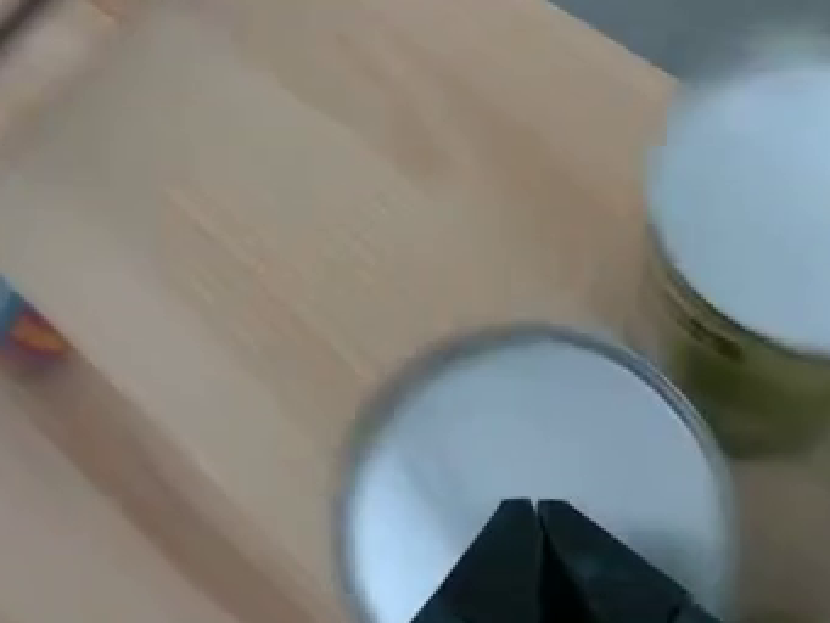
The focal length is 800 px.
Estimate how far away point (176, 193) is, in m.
0.280
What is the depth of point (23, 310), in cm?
39.5
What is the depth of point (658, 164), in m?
0.153
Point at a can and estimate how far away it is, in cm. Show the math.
Location: (529, 412)
Endpoints: (340, 494), (723, 461)
Span in pixels = √((723 − 340)² + (494 − 461)²) = 384 px
Physical span ≈ 6.7 cm
Depth = focal length × physical span / span in pixels = 800 × 6.7 / 384 = 14.0 cm
